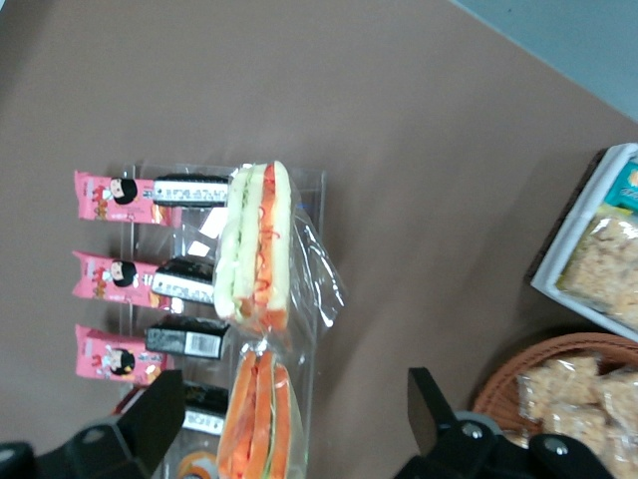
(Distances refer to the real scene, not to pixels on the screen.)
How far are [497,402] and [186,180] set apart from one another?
464mm

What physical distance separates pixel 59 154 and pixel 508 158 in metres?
0.577

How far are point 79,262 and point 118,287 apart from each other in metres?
0.109

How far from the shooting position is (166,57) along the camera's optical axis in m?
0.475

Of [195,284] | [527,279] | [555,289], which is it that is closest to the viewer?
[195,284]

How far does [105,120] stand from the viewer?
48.1cm

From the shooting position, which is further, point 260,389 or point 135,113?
point 135,113

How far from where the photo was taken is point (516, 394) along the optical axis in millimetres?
500

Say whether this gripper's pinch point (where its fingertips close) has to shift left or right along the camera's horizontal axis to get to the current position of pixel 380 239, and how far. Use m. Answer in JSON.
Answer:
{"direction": "right", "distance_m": 0.084}

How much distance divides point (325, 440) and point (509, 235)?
0.375 m

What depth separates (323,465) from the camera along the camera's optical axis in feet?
1.742

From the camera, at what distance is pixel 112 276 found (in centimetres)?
43.3

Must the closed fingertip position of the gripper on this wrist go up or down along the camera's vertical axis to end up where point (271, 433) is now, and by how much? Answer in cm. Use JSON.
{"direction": "down", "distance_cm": 9.2}

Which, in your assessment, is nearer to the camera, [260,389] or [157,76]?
[260,389]

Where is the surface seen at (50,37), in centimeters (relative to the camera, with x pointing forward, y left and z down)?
(47.0, 33.7, -25.0)

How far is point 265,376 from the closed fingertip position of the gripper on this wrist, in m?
0.193

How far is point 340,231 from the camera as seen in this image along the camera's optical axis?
0.501m

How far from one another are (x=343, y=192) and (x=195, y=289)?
0.227 m

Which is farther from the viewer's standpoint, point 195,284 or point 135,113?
point 135,113

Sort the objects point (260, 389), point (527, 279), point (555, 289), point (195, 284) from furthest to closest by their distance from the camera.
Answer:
point (527, 279) > point (555, 289) > point (195, 284) > point (260, 389)

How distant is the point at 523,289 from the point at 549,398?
0.453ft

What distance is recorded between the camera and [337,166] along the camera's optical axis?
19.40 inches

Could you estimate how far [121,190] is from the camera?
16.73 inches

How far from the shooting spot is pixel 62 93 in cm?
47.7

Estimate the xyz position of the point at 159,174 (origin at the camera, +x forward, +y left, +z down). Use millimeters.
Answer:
(489, 210, -84)

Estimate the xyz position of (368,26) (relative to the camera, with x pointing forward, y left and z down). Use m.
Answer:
(0.477, -0.056, -0.267)

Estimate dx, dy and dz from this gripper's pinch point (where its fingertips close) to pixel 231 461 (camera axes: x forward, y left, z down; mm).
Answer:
(114, 55, 103)
